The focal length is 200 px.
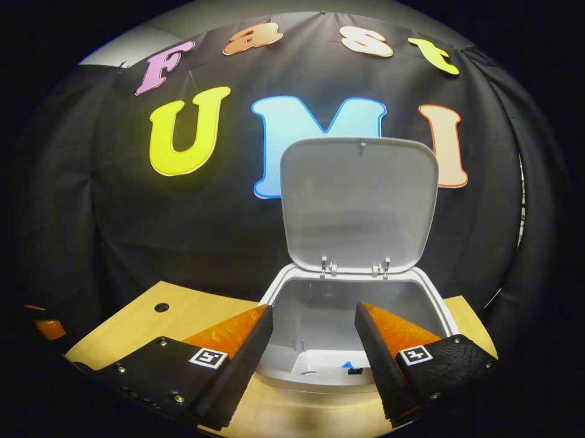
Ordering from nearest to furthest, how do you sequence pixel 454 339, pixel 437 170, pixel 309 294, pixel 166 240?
pixel 454 339 < pixel 437 170 < pixel 309 294 < pixel 166 240

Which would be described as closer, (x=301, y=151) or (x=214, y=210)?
(x=301, y=151)

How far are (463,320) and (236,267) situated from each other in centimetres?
67.5

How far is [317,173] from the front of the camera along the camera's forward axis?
0.649ft

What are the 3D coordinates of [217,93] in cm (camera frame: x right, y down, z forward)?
(-21.5, -38.0, 38.5)

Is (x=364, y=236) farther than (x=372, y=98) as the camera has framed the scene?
No

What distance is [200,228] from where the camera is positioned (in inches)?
18.79

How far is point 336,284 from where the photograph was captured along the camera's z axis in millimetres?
236

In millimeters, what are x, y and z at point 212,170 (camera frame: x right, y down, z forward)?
(-198, -136, 436)

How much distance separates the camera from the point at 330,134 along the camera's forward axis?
0.388 meters

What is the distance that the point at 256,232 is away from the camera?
465 millimetres

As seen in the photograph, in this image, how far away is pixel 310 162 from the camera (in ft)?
0.636

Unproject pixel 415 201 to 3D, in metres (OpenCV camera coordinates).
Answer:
(0.138, -0.024, 0.187)

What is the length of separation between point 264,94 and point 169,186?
1.203 feet

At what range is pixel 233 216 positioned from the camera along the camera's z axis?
462 millimetres

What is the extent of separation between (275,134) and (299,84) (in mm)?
166

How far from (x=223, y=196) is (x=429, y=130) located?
1.829 feet

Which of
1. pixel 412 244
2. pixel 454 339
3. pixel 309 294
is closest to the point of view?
pixel 454 339

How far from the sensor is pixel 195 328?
37.1 cm

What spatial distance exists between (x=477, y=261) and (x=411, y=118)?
0.561m

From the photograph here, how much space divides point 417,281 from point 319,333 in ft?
0.651

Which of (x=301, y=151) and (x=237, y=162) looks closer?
(x=301, y=151)

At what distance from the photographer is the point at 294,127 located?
39.2cm
